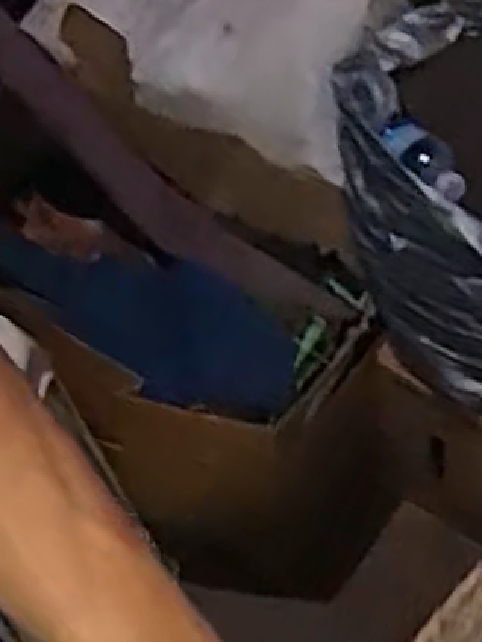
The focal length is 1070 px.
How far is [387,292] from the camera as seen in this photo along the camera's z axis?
4.529 feet

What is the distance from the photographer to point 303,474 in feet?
5.05

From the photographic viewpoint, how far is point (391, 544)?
149.5cm

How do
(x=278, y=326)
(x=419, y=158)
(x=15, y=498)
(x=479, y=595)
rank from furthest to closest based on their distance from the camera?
(x=278, y=326) > (x=419, y=158) > (x=479, y=595) > (x=15, y=498)

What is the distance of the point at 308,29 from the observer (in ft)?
5.36

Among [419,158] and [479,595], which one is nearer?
[479,595]

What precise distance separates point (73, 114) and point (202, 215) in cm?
25.0

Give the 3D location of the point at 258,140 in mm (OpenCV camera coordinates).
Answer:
(27, -278, 1650)

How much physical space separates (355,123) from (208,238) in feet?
1.48

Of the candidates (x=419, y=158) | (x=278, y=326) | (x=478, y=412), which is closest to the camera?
(x=419, y=158)

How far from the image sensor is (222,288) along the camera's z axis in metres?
1.64

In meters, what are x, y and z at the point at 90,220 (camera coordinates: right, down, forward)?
(-0.237, -0.158, 1.688)

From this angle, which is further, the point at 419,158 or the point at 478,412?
the point at 478,412

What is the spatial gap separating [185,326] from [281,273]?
168 mm

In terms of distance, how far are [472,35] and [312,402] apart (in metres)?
0.55

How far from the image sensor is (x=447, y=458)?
1464 millimetres

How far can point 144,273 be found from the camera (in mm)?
1660

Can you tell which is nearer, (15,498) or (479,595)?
(15,498)

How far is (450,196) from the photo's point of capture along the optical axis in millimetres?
1208

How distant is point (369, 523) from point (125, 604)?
1168 millimetres

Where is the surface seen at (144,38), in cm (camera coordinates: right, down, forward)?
(-15.6, -45.8, 174.5)

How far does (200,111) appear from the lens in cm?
167.9

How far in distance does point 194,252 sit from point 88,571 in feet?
4.24
